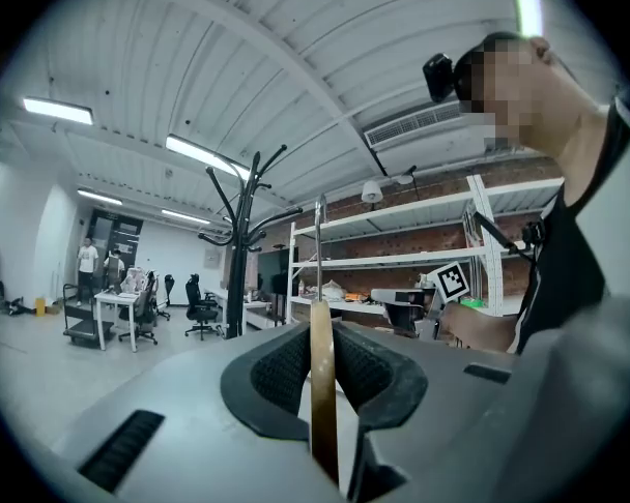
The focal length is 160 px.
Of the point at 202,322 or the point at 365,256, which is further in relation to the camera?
the point at 202,322

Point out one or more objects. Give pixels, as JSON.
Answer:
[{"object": "hanger", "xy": [321, 389]}]

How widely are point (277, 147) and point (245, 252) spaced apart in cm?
192.7

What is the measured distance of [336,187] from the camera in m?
2.712

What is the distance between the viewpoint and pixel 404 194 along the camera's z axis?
71.12 inches

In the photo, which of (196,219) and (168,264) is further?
(168,264)

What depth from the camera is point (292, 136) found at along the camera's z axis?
162.9cm

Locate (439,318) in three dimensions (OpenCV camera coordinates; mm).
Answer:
(249, 134, 251)

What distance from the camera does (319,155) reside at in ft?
6.456

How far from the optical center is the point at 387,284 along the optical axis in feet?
5.926

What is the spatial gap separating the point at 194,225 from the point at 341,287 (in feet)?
16.447

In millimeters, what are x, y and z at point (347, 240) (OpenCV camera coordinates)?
(472, -158, 2233)

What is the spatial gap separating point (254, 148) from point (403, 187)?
205.7 centimetres

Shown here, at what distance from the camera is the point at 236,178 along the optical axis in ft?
7.911

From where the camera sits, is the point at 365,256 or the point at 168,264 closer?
the point at 365,256

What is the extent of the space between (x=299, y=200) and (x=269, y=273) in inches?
65.63

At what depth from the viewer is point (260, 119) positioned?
4.495ft

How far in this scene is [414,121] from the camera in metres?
1.055
